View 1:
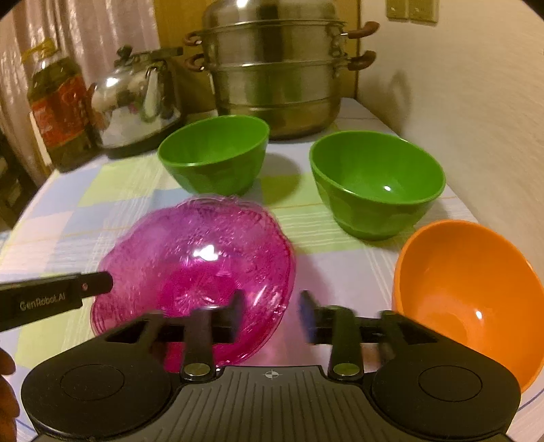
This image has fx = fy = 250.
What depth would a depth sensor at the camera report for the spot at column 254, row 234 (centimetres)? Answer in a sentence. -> It's 23.4 centimeters away.
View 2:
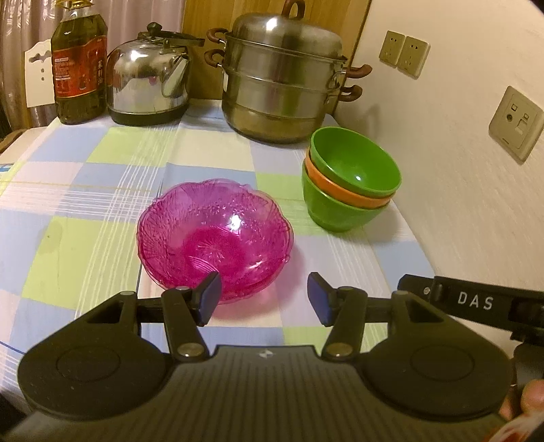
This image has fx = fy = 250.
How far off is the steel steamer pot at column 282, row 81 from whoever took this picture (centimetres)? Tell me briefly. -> Approximately 45.4 centimeters.
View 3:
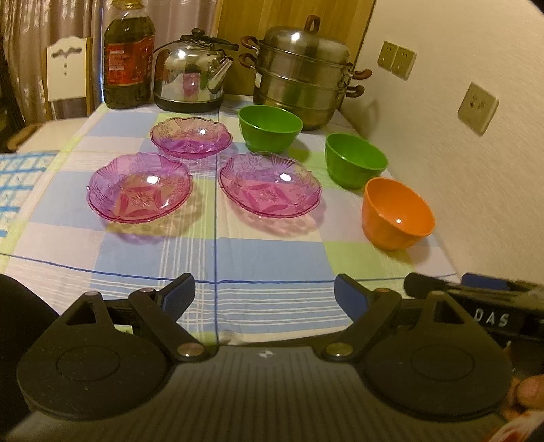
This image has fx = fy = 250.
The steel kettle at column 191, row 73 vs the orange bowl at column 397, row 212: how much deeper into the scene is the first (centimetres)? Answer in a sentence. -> It's 13.8 centimeters deeper.
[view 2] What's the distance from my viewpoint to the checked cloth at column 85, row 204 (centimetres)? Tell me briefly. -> Somewhere near 34.5 centimeters.
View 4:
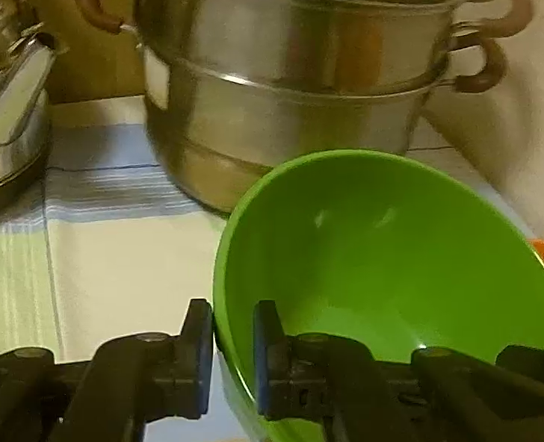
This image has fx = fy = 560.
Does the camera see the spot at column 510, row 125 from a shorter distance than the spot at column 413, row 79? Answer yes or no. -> no
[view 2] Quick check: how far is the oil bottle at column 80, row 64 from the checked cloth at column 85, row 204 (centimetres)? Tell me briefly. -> Approximately 37.6 centimeters.
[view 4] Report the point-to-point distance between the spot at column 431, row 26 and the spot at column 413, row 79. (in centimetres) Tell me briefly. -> Roughly 4.6 centimeters.
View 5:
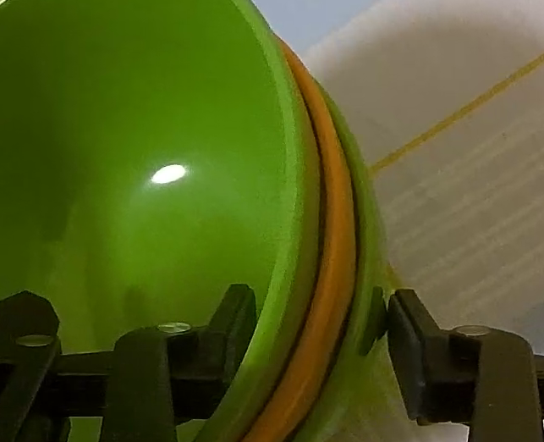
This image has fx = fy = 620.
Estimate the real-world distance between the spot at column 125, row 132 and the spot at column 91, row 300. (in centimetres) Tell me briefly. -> Close to 5.4 centimeters.
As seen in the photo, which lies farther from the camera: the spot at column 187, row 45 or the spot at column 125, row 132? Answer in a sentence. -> The spot at column 125, row 132 is farther.
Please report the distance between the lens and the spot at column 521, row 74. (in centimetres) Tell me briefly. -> 22.1 centimeters, roughly.
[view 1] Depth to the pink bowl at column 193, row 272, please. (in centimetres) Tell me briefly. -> Estimated at 24.8 centimeters.
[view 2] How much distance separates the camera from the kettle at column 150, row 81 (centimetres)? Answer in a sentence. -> The depth is 47.7 centimeters.
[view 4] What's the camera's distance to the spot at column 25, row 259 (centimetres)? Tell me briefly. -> Maybe 42.7 centimeters.
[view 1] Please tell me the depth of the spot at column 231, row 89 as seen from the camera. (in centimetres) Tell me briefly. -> Roughly 38.8 centimeters from the viewpoint.
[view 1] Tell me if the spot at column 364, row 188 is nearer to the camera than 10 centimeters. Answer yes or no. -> no
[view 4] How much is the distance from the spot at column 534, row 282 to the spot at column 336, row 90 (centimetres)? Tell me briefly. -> Close to 23.1 centimeters.
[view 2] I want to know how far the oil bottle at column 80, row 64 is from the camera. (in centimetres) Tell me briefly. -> 40.3 centimeters.
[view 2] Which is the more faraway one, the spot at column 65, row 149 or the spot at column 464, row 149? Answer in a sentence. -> It's the spot at column 65, row 149.
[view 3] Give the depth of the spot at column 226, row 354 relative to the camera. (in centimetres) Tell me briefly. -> Approximately 5.8 centimeters.
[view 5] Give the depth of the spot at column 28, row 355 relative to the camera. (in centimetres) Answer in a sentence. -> The spot at column 28, row 355 sits about 8.9 centimeters away.
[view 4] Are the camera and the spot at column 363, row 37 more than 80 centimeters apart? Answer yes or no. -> no
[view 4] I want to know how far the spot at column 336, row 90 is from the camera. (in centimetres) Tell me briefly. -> Somewhere near 39.9 centimeters.
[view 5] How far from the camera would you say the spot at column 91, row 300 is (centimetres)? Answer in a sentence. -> It's roughly 19.5 centimeters from the lens.
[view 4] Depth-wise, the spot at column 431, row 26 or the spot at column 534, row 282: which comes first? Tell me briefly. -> The spot at column 534, row 282, it seems.
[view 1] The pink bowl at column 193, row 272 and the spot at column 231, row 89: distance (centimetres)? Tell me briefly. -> Just about 32.2 centimeters.
